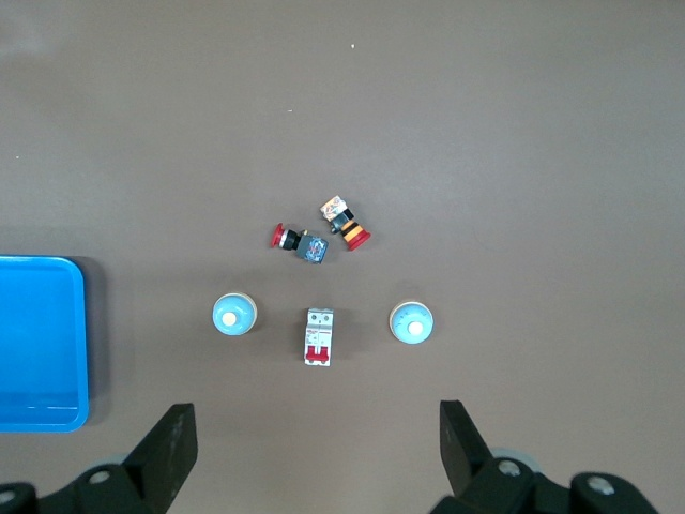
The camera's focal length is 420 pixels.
> what is distance of point (x=416, y=153) to the camera
Answer in inches.
From the lens, point (x=416, y=153) is about 23.8 in away.
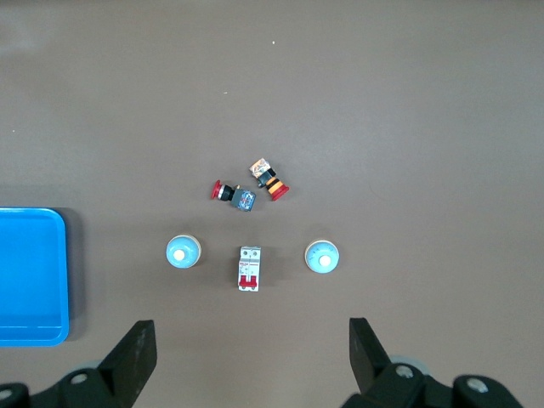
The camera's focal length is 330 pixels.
> what is distance of point (x=365, y=48) to the camera
Answer in inches.
From the lens, point (x=365, y=48) is about 23.9 in away.
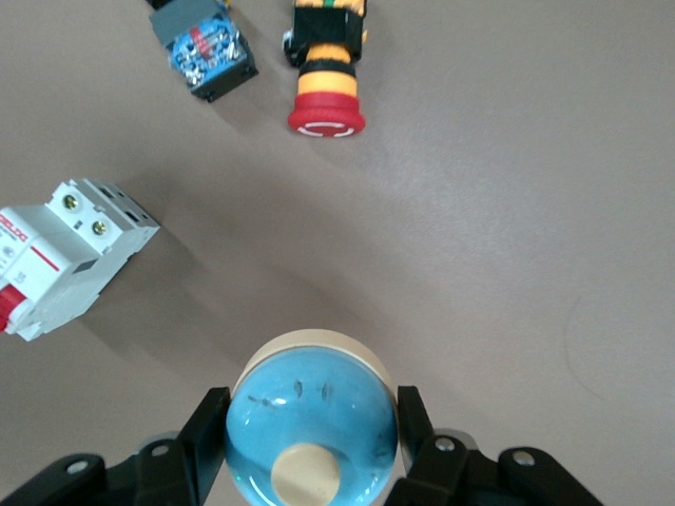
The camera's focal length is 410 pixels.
> what is distance of point (x=288, y=236) to the camera
Answer in inches.
From the lens, point (x=288, y=236) is about 9.0 in away.
